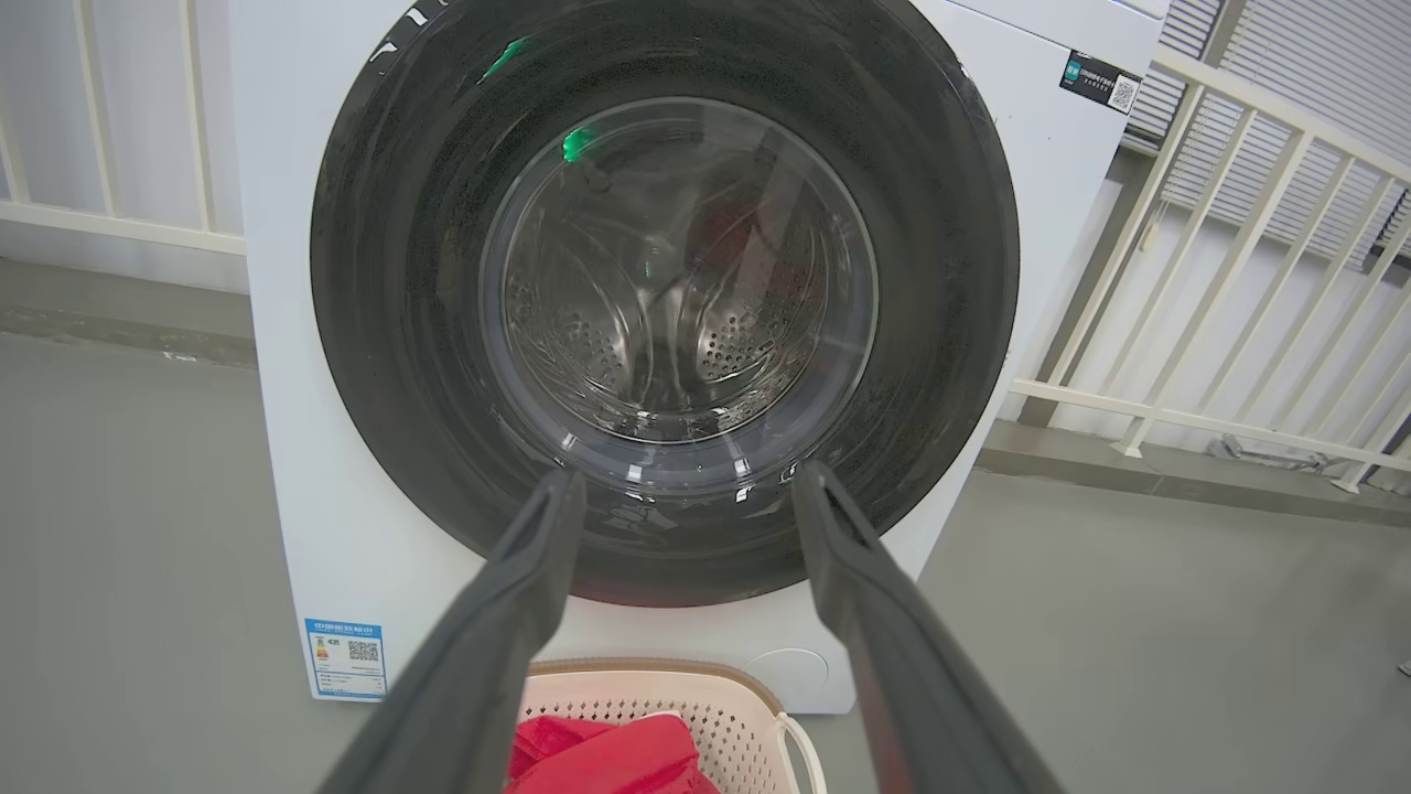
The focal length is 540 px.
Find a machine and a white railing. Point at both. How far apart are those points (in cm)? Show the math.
Machine: at (658, 235), depth ≈ 37.4 cm
White railing: at (1153, 409), depth ≈ 93.7 cm
Difference across the image ≈ 84.8 cm
Depth difference = 93.7 - 37.4 = 56.3 cm
Straight-line distance = sqrt(difference across the image^2 + depth difference^2) = sqrt(84.8^2 + 56.3^2) = 101.8 cm
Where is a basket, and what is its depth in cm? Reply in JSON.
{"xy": [604, 690], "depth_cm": 44.3}
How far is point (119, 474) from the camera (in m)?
0.609
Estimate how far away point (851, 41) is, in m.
0.294
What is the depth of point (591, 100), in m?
0.312
